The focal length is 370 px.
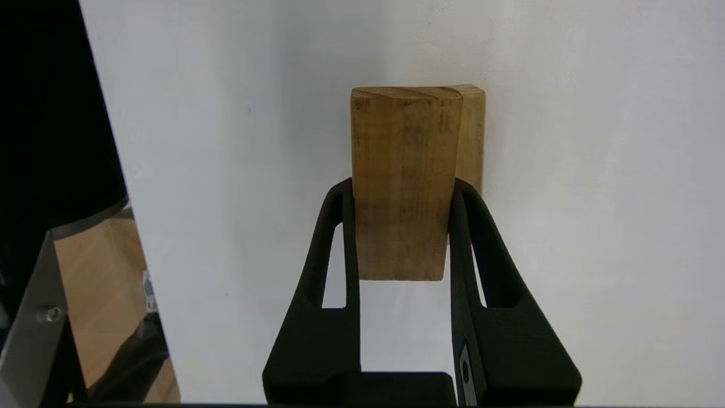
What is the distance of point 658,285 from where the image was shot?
0.23m

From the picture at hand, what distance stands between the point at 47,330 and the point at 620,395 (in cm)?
38.3

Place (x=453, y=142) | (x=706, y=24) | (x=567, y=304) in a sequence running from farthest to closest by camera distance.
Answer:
(x=567, y=304) > (x=706, y=24) > (x=453, y=142)

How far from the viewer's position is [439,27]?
0.595ft

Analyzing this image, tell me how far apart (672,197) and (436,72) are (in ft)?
0.50

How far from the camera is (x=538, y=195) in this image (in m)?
0.21

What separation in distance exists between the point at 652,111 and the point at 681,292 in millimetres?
118

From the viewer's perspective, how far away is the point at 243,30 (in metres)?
0.18

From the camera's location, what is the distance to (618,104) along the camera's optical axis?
0.624ft

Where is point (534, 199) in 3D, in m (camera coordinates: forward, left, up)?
(0.210, -0.098, 0.002)

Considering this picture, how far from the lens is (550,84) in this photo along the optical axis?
188mm

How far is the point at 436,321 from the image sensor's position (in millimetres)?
239

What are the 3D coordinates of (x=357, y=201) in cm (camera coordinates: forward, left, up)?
(12.7, 0.2, 0.1)

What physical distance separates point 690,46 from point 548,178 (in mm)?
87

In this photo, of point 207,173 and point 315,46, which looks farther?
point 207,173

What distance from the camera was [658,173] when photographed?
20.2cm

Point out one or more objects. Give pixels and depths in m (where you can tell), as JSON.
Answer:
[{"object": "rectangular building block", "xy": [398, 182], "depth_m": 0.123}, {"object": "lighter arched building block", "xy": [472, 136]}]

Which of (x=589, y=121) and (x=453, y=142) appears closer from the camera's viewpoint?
(x=453, y=142)
